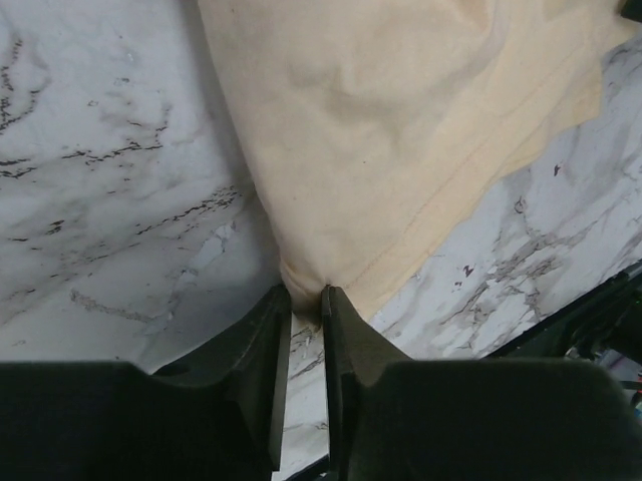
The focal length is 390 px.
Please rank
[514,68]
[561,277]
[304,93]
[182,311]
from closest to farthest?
1. [304,93]
2. [182,311]
3. [514,68]
4. [561,277]

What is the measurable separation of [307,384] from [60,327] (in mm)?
110

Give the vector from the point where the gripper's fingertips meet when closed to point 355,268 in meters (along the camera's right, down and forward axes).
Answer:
(0.019, -0.010, 0.004)

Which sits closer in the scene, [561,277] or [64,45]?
[64,45]

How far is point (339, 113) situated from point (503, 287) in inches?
7.48

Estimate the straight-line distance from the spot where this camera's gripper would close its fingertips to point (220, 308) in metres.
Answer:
0.032

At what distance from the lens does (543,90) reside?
16.9 centimetres

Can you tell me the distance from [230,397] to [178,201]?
0.070 meters

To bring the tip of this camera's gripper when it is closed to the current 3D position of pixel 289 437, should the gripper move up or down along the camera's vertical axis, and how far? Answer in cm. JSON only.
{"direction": "down", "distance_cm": 7.9}

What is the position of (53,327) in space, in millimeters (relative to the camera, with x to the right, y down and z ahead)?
(-78, 24, 112)

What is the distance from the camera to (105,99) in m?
0.095

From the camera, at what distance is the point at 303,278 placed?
0.459 ft

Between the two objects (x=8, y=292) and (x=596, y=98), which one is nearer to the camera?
(x=8, y=292)

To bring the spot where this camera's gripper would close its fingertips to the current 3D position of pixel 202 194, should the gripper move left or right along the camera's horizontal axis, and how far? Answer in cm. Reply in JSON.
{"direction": "left", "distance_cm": 3.0}

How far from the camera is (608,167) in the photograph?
262 mm

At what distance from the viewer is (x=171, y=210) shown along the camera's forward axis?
4.55 inches

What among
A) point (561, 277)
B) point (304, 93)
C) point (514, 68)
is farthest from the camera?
point (561, 277)

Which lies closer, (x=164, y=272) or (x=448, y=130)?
(x=164, y=272)

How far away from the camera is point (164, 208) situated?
0.114m

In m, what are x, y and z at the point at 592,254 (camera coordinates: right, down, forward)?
(0.218, 0.007, 0.316)

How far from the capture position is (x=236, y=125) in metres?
0.108

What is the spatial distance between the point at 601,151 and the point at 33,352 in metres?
0.306

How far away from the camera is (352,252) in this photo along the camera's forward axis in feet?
0.486

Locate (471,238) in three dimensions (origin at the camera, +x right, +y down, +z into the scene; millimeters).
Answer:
(79, -3, 209)

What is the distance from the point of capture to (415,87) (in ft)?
0.391

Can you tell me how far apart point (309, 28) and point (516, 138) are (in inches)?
4.51
